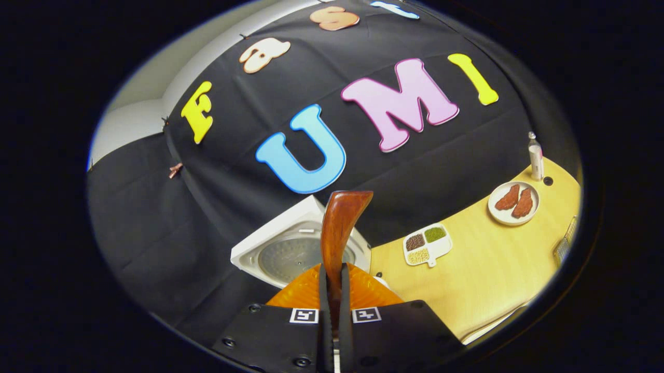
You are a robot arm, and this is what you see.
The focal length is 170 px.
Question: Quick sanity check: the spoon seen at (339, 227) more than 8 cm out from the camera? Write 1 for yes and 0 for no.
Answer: 1

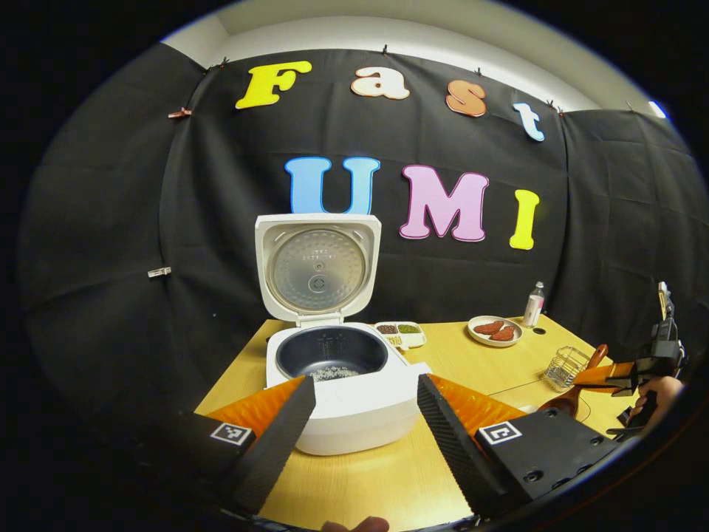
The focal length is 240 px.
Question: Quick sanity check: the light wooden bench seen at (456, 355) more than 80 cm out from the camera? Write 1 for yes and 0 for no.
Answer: 0

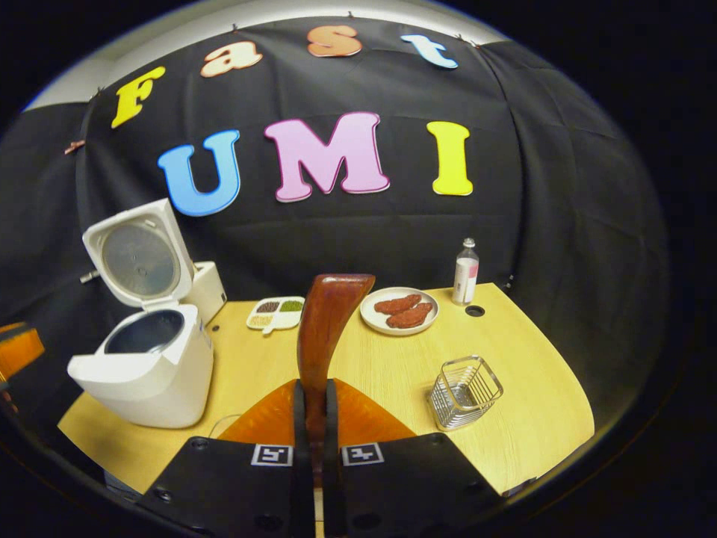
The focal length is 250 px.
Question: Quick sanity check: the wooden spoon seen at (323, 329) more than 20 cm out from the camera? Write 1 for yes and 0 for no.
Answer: 0

